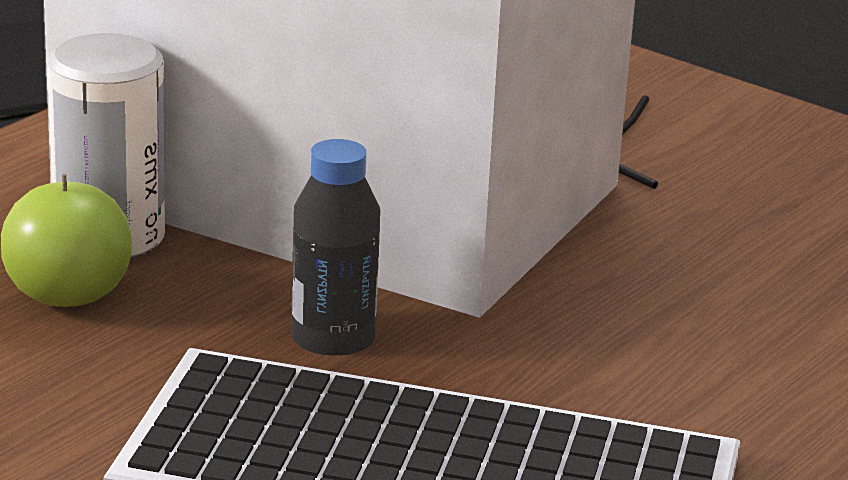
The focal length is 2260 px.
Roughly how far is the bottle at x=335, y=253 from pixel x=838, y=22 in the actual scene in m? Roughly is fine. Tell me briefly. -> Just about 0.7m.
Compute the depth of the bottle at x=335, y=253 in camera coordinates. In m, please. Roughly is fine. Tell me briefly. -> Roughly 1.2m from the viewpoint.
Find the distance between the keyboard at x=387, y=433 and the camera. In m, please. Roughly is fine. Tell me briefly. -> 1.2m from the camera.
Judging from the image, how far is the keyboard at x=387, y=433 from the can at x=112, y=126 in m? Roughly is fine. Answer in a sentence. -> I'd say 0.3m.
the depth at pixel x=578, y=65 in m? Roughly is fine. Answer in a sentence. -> Its depth is about 1.3m.
